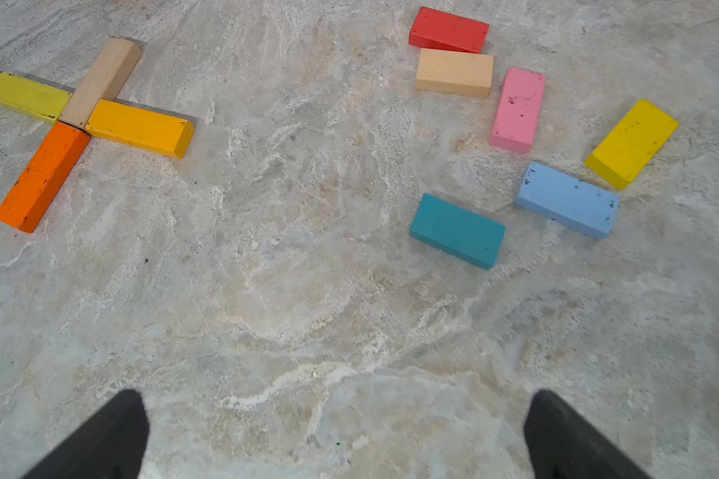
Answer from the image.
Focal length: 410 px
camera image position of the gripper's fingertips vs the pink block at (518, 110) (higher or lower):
Lower.
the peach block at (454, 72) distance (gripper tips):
28.6 centimetres.
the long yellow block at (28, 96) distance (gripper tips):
41.5 centimetres.
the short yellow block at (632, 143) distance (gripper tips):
29.7 centimetres.
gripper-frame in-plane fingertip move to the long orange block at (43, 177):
Left: 24.8 centimetres; down: 6.0 centimetres.
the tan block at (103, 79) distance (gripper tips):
37.1 centimetres.
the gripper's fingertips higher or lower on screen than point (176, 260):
Lower.
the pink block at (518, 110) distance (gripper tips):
27.6 centimetres.
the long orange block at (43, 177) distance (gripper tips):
34.9 centimetres.
